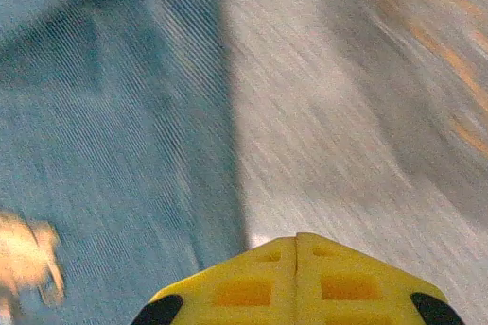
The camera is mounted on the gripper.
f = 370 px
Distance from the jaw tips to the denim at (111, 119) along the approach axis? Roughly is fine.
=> roughly 3 centimetres
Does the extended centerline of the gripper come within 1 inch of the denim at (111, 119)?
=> nope
